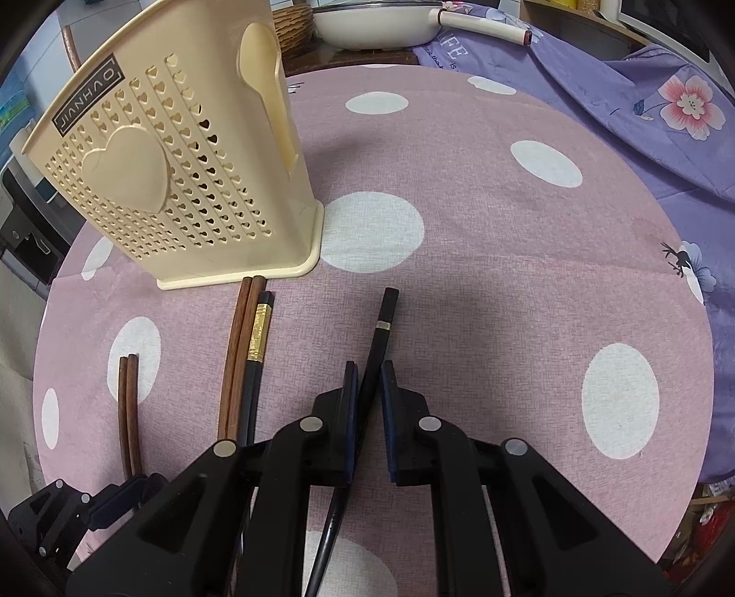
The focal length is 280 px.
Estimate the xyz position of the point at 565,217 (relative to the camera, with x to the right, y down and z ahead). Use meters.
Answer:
(0.145, -0.057, 0.163)

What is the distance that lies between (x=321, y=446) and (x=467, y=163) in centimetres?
21.6

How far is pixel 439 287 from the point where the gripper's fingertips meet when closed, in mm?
59

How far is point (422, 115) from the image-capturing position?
242 millimetres

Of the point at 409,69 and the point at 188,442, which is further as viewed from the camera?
the point at 409,69

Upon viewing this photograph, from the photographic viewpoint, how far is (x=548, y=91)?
0.338 metres

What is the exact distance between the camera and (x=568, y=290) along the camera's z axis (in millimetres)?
137

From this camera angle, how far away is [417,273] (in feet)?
0.505

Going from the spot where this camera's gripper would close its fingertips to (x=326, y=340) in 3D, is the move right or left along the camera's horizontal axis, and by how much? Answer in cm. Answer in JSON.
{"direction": "left", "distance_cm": 2.2}

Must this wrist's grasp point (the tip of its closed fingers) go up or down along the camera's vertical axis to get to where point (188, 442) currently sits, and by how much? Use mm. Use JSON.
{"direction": "down", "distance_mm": 46}

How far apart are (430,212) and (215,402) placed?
0.173m

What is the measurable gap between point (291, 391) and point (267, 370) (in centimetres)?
1.8

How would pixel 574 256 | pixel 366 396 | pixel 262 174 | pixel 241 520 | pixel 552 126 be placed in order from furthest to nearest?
pixel 552 126
pixel 574 256
pixel 366 396
pixel 262 174
pixel 241 520

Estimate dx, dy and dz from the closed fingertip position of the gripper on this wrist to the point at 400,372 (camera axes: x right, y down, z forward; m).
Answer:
(0.015, -0.001, 0.000)

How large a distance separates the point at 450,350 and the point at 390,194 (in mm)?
115

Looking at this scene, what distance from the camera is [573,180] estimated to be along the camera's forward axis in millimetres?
181

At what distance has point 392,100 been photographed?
26.8cm

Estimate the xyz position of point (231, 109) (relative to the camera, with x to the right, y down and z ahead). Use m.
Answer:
(-0.045, -0.063, 0.071)

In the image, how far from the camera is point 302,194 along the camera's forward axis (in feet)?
0.477

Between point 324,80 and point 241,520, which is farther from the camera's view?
point 324,80

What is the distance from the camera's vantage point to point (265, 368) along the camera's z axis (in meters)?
0.138

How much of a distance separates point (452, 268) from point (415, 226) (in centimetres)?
3.8

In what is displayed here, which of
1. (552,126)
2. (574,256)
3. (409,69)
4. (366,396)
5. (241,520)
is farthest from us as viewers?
(409,69)

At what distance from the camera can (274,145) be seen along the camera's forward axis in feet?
0.327

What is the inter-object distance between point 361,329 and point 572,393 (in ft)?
0.387

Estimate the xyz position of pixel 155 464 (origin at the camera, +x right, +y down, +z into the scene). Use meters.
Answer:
(-0.130, 0.103, 0.112)
